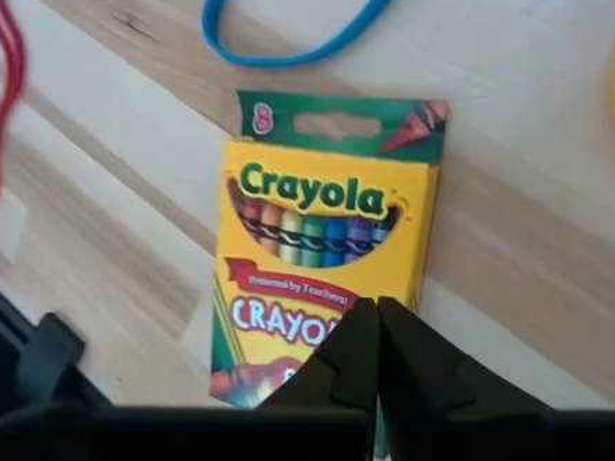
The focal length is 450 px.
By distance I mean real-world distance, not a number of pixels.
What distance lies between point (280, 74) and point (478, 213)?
0.255 ft

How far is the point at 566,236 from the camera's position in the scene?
11.9 cm

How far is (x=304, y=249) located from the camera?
0.473ft

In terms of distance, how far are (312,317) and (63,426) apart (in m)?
0.114

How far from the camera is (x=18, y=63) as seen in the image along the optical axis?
0.681 feet

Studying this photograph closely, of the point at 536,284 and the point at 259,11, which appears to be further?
the point at 259,11

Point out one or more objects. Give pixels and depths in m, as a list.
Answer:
- crayon box (290, 320): 0.151 m

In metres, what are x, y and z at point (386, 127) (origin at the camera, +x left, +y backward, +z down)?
(-0.024, -0.137, -0.031)

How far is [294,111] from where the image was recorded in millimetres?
150

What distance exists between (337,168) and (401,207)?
22 millimetres

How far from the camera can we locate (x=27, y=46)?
204 mm

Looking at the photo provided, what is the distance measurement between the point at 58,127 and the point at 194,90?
0.077 m

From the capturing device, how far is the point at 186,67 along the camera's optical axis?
0.550ft

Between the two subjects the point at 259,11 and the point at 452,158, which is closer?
the point at 452,158

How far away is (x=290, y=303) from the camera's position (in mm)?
150

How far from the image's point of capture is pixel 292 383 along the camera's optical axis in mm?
64

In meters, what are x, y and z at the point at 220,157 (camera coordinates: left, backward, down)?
(0.031, -0.167, -0.026)
